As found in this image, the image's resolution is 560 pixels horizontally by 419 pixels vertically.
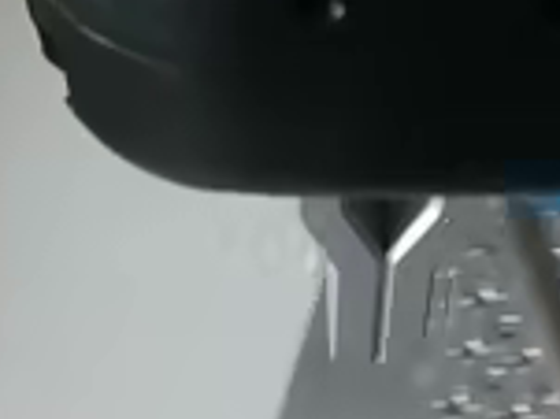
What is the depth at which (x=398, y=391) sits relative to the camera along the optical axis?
1.233ft

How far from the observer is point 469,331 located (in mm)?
377

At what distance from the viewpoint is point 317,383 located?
389mm

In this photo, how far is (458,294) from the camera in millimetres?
387

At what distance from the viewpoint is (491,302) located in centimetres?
38.1

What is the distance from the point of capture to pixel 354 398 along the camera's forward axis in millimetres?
380
